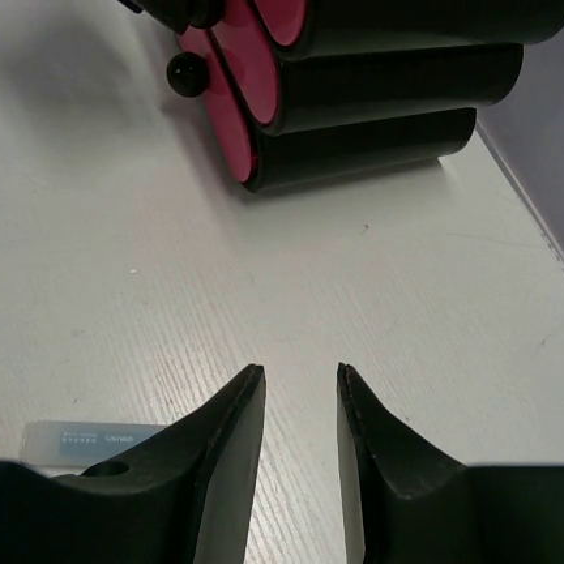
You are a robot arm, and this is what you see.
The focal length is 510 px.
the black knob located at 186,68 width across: 3.0 cm
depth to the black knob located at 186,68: 36.0 cm
